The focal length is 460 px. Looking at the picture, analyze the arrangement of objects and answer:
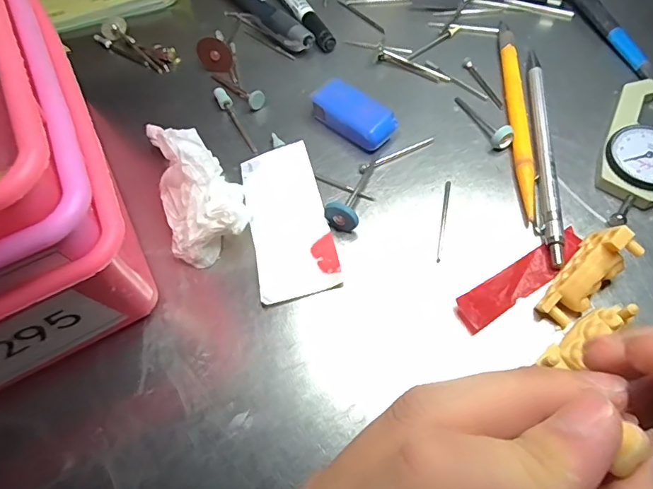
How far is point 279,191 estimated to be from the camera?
225mm

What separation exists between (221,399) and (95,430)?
0.163 feet

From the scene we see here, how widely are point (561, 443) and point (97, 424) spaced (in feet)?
0.565

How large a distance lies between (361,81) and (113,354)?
0.187m

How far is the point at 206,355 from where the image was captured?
7.74 inches

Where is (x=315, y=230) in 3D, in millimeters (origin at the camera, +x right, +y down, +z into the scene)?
(-5, -7, 213)

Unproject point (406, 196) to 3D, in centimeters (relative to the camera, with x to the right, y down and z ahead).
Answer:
(3.9, -2.4, 22.3)

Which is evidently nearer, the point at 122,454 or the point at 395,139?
the point at 122,454

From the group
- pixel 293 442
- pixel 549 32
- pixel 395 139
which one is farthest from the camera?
pixel 549 32

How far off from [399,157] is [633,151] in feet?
0.371

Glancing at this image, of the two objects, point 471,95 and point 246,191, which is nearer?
point 246,191

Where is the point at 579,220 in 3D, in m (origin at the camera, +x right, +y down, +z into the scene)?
(0.122, -0.011, 0.212)

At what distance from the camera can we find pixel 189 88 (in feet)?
0.901

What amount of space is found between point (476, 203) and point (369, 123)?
2.62 inches

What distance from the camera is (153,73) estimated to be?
0.285 m

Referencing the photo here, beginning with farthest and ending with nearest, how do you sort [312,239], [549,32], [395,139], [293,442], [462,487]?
[549,32]
[395,139]
[312,239]
[293,442]
[462,487]

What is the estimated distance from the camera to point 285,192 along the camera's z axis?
0.735 ft

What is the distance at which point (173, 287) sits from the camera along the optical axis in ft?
0.699

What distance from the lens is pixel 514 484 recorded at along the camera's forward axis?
83mm

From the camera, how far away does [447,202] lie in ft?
0.720

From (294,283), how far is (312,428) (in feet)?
0.197

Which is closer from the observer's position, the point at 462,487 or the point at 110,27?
the point at 462,487

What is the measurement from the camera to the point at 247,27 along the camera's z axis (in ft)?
0.963
